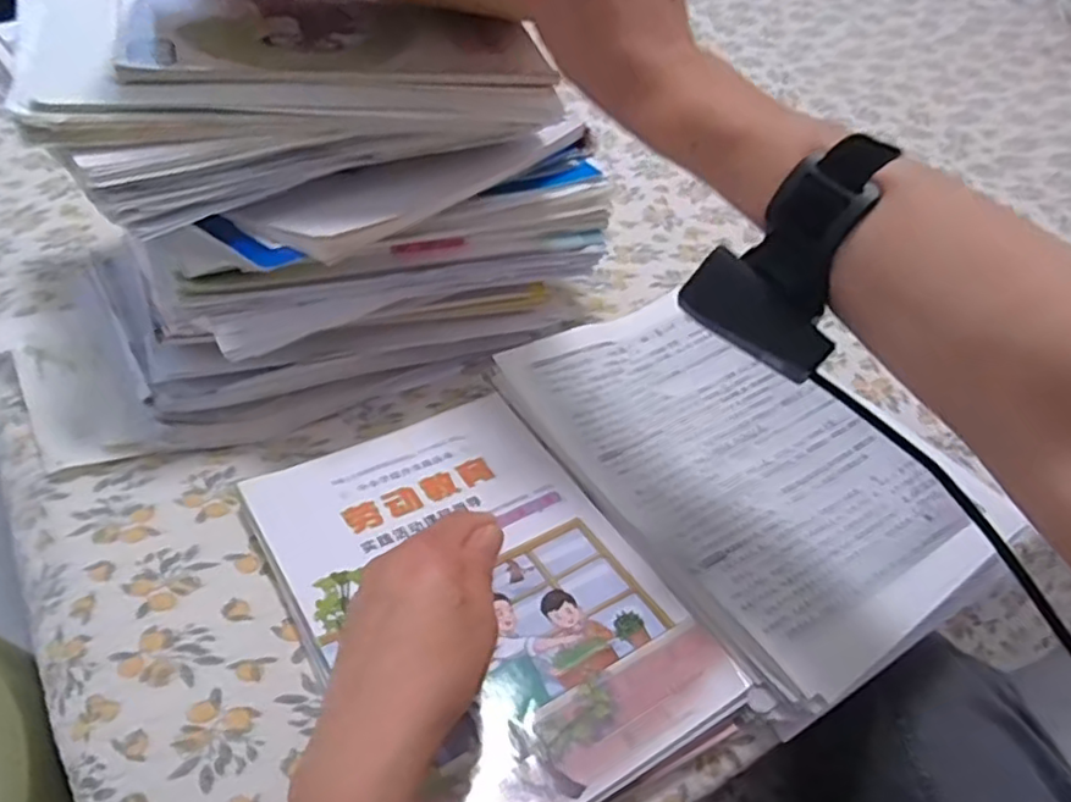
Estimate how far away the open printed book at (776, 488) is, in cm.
49.0
